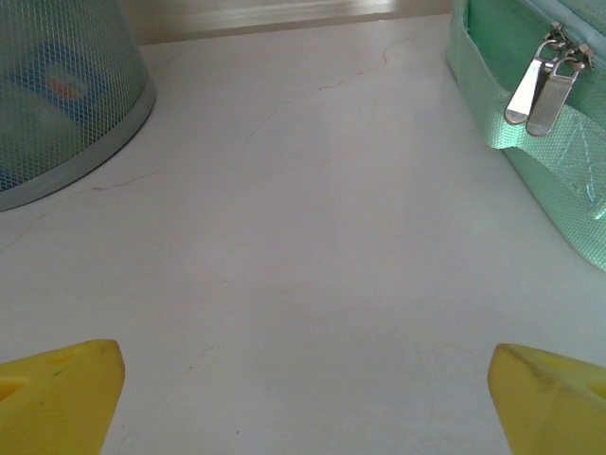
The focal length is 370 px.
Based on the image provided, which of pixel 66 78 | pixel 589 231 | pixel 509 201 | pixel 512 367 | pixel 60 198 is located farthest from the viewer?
pixel 60 198

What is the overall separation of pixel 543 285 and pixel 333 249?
0.099 m

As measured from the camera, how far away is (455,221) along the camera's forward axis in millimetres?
199

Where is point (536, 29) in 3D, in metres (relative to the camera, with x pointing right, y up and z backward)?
(0.106, 0.089, -0.167)

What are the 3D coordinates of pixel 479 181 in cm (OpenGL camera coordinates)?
(10.3, 2.7, -21.4)

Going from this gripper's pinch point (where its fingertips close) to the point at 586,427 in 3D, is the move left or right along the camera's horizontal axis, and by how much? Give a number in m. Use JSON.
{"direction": "right", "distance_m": 0.048}

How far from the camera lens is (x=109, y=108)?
0.892 ft

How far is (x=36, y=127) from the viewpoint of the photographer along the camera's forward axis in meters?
0.238

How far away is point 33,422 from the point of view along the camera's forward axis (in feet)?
0.215

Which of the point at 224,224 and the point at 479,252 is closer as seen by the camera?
the point at 479,252

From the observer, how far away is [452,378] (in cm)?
15.0

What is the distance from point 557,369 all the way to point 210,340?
5.56 inches

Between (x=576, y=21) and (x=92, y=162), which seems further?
(x=92, y=162)

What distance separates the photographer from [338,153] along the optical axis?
0.817ft

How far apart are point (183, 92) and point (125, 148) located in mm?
81

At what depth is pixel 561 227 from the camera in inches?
7.20

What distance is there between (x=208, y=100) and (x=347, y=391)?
10.37 inches

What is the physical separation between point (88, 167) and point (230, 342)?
18.7 cm

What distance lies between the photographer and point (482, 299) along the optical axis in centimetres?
16.9

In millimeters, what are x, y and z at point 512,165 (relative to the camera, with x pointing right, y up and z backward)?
(122, 36, -213)

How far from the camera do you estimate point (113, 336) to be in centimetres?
18.6

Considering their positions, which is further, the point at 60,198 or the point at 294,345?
the point at 60,198

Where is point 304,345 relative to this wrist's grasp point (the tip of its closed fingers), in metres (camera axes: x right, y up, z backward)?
(0.000, -0.020, -0.075)

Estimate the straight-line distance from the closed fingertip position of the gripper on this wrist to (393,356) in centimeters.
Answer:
7.9

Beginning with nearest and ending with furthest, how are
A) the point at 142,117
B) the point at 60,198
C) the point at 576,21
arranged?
the point at 576,21 → the point at 60,198 → the point at 142,117

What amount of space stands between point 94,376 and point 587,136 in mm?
192

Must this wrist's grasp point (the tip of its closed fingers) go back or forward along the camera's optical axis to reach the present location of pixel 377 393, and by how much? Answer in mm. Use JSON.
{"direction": "forward", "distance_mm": 57}
